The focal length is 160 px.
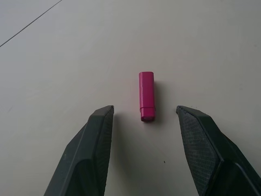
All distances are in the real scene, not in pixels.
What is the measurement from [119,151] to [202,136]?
1.92 inches

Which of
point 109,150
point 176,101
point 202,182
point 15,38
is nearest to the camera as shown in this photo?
point 202,182

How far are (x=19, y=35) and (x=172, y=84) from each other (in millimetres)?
150

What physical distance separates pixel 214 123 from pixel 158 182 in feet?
0.141

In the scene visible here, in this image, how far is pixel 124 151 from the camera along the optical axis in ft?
0.312

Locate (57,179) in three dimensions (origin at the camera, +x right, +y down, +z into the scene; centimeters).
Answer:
(-2.5, 2.8, 5.5)

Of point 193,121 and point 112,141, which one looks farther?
point 112,141

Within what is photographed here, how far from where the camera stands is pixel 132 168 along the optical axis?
0.090 m

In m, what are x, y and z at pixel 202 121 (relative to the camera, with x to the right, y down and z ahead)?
(0.032, 0.010, 0.071)

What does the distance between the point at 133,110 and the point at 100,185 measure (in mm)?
52

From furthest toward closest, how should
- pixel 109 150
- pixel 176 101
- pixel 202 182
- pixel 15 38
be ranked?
pixel 15 38 → pixel 176 101 → pixel 109 150 → pixel 202 182

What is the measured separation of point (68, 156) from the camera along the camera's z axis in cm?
6.1

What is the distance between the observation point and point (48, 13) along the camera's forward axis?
164mm

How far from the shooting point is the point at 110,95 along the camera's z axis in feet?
0.369

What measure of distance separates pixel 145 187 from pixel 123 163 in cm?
1.7

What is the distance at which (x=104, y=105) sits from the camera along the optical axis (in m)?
0.109

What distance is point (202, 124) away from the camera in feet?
0.229

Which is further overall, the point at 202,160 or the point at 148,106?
the point at 148,106

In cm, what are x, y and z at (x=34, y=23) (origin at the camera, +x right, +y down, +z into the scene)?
(-9.6, -7.6, 15.9)

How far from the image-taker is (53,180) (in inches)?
2.16

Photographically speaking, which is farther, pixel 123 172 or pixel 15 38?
pixel 15 38

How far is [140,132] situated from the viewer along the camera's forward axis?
101mm
